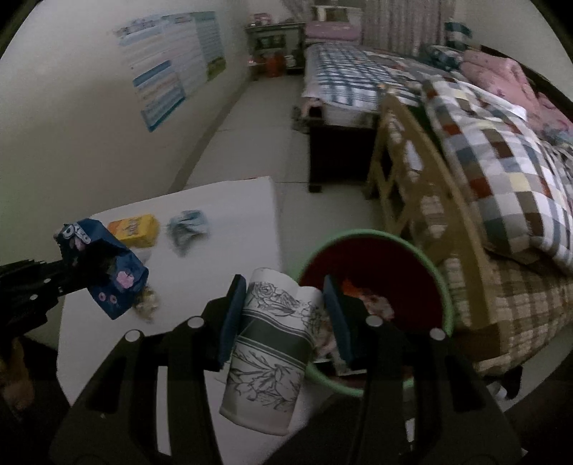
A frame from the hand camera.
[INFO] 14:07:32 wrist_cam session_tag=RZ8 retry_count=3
> Range to the flower-printed paper cup near column 269, row 358? Tell me briefly.
Approximately 0.085 m.
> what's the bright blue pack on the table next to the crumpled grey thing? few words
It's yellow-orange, not blue
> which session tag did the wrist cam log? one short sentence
The session tag is RZ8.
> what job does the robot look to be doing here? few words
Clearing rubbish into a bin
> ok so the surface at column 192, row 168 and the bin near column 442, row 283, which one is further away from the camera in this shot
Answer in a sentence.
The surface at column 192, row 168 lies farther out.
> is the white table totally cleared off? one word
No
